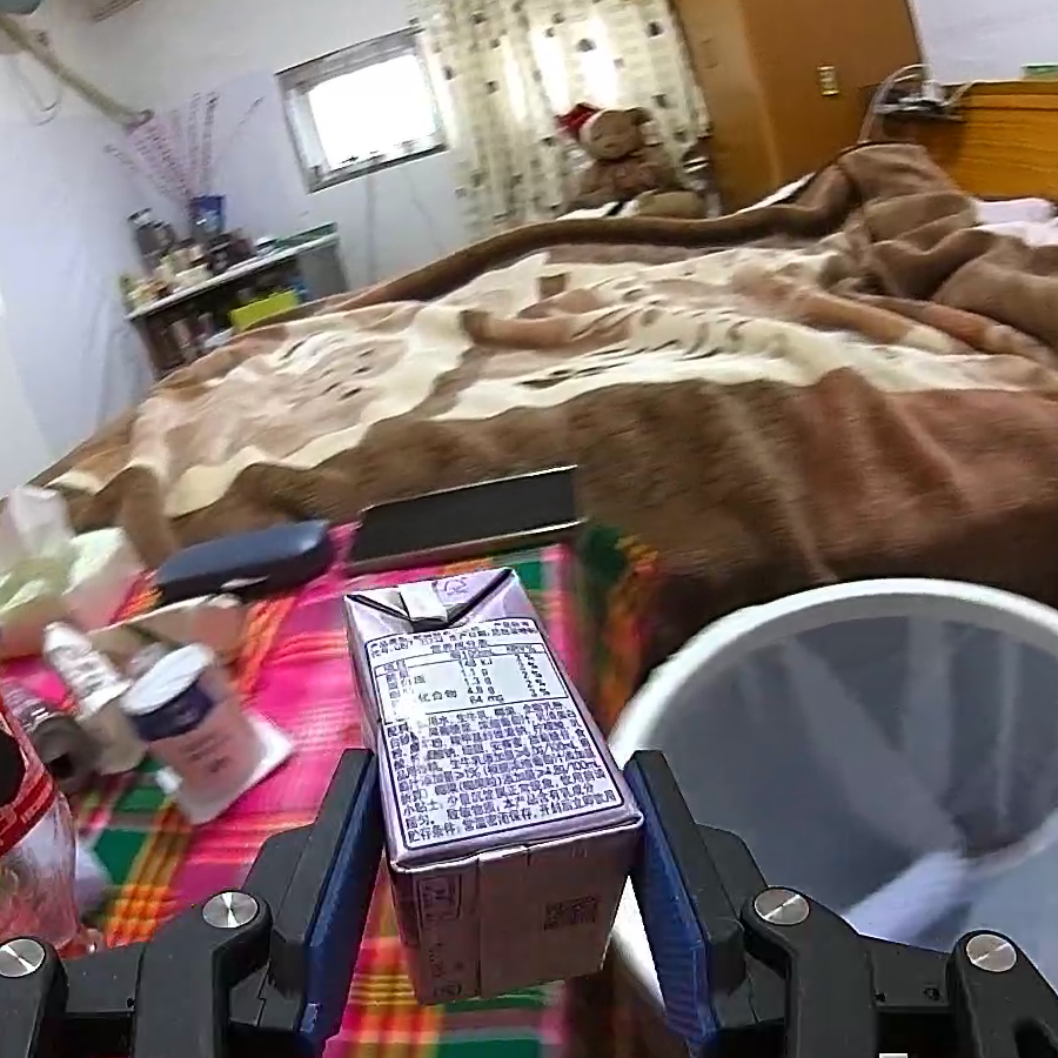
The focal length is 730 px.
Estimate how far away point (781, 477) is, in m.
0.593
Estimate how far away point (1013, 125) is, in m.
0.986
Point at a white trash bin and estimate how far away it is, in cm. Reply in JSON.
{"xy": [938, 759], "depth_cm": 31.9}
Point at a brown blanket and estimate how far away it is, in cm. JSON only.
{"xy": [835, 383], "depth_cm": 60.3}
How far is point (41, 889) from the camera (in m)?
0.138
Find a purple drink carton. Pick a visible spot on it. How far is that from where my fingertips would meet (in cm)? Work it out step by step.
Where the fingertips would meet: pixel (497, 794), depth ≈ 12.9 cm
Purple drink carton: pixel (508, 808), depth ≈ 10.0 cm
Ahead = object depth - fingertip depth = 10.0 - 12.9 = -2.9 cm
Right of the fingertips ≈ 0.1 cm
Down from the fingertips ≈ -0.6 cm
Distance = sqrt(ahead^2 + right^2 + down^2) = sqrt((-2.9)^2 + 0.1^2 + (-0.6)^2) = 3.0 cm
